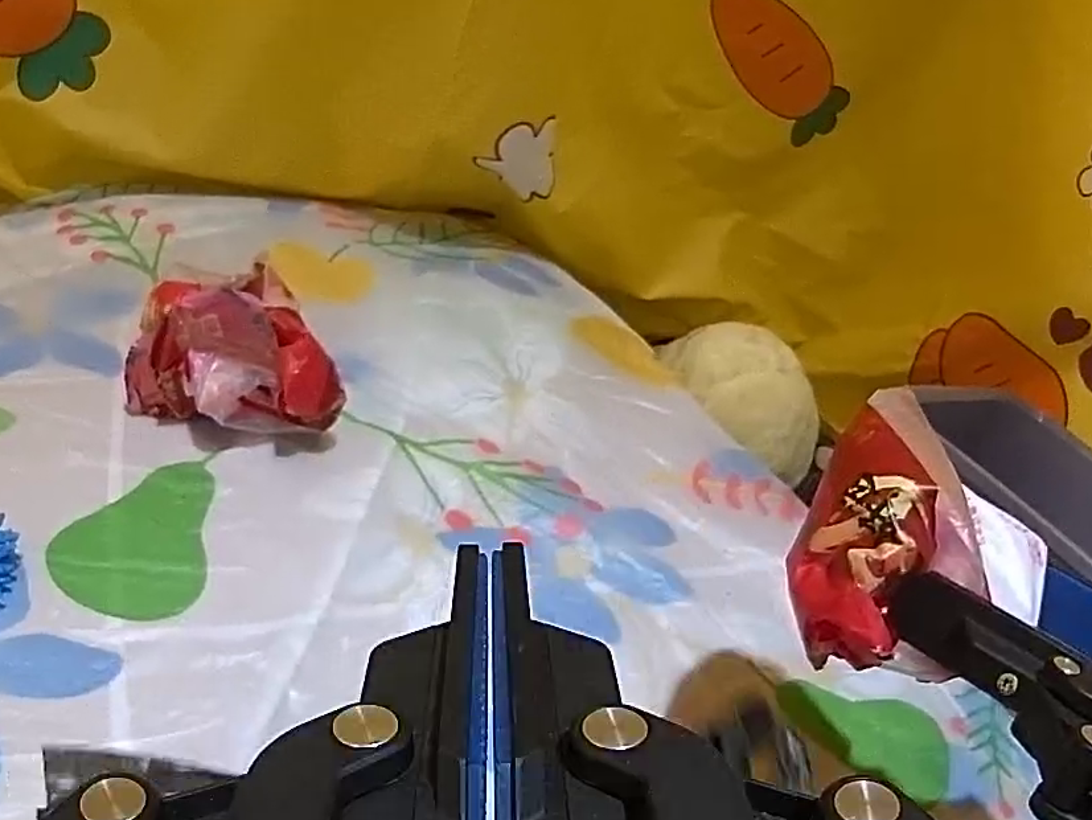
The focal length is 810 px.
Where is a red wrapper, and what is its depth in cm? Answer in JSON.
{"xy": [225, 351], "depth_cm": 30.7}
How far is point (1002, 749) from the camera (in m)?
0.27
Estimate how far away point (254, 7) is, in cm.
39.8
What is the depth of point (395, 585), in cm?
28.5
